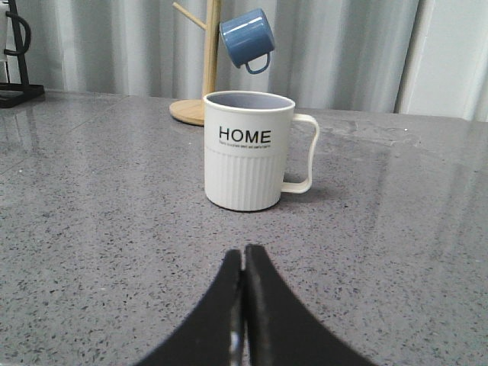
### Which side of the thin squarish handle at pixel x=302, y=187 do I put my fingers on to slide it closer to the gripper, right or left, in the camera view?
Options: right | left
right

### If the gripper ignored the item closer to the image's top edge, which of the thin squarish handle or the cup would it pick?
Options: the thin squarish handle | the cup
the thin squarish handle

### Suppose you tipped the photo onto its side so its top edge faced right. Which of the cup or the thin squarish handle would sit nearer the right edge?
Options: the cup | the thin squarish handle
the cup

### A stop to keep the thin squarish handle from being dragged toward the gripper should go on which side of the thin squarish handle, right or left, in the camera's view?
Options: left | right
left

